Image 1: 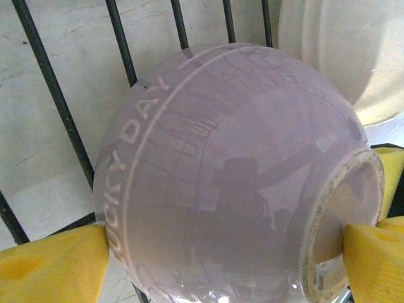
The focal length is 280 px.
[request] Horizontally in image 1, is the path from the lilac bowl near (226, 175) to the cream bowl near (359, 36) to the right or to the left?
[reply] right
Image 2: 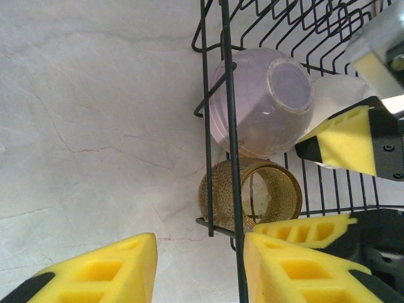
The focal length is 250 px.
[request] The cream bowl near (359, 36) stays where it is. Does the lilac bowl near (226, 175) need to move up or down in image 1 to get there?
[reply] up
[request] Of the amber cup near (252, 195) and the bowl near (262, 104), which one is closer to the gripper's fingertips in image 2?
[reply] bowl
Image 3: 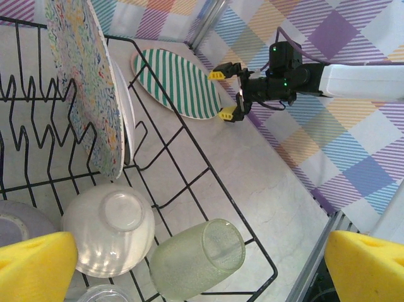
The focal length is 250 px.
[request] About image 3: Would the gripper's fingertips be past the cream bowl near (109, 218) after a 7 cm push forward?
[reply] no
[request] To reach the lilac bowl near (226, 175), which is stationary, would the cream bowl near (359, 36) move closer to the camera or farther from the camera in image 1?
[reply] closer
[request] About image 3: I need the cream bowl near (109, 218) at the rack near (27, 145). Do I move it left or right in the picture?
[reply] left
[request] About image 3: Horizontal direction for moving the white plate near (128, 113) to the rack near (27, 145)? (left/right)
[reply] left
